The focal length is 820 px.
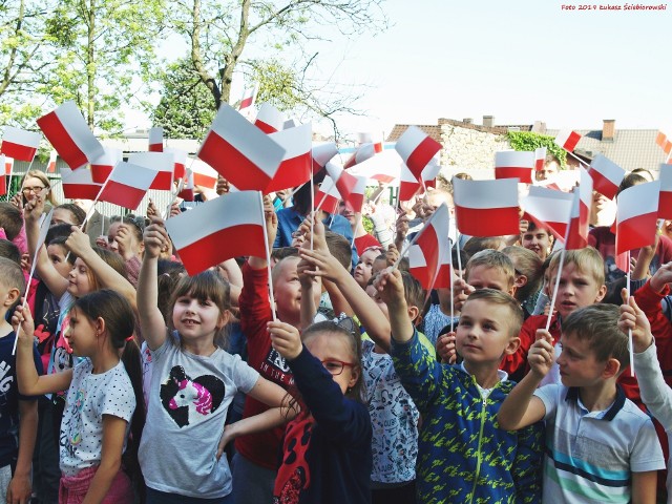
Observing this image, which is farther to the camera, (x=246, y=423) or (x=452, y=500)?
(x=246, y=423)

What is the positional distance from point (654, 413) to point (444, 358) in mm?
824

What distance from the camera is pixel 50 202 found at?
786 cm

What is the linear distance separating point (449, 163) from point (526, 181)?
3111 centimetres

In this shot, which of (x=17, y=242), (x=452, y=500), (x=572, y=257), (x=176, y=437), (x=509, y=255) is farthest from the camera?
(x=17, y=242)

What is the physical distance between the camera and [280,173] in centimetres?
351

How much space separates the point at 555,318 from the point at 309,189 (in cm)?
225

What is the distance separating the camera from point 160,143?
6.09 m

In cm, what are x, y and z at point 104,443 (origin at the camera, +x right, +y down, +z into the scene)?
(-95, 78, 334)

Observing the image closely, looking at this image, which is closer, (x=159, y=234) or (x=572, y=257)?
(x=159, y=234)

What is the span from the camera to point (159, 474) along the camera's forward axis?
128 inches

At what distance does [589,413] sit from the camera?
2.83 metres

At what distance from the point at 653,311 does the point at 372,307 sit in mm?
1263

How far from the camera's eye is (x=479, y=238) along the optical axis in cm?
521

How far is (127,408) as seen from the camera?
3.40 m

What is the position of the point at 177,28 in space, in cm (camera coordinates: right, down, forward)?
(-309, -436, 1599)

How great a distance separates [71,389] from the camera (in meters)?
3.58

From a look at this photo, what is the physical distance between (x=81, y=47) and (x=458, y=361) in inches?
710

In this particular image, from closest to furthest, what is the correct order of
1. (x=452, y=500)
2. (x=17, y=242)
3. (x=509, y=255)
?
(x=452, y=500) → (x=509, y=255) → (x=17, y=242)

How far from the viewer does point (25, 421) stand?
12.4 ft

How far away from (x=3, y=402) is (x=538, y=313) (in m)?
2.68

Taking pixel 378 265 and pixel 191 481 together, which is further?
pixel 378 265

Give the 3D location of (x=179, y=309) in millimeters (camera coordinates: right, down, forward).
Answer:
(-655, 239, 3414)
